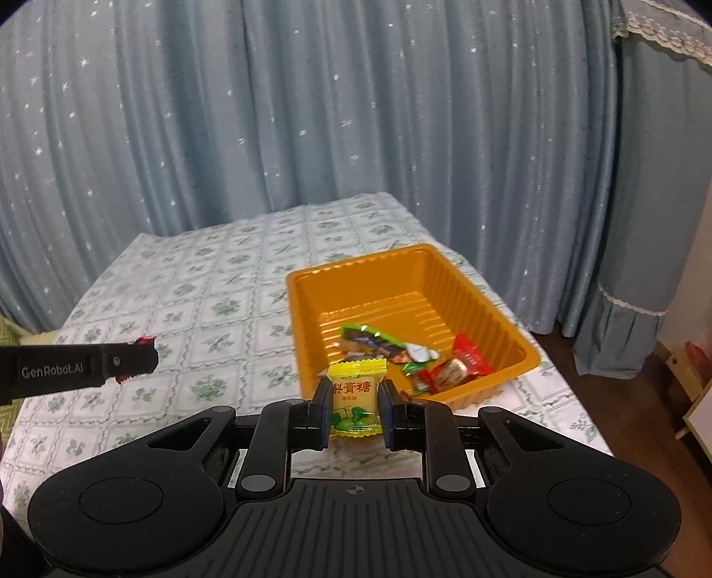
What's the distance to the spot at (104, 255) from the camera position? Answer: 86.8 centimetres
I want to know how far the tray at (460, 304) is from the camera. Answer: 38.5 centimetres
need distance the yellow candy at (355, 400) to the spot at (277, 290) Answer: 42.6 centimetres
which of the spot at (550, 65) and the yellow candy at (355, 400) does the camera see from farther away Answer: the spot at (550, 65)
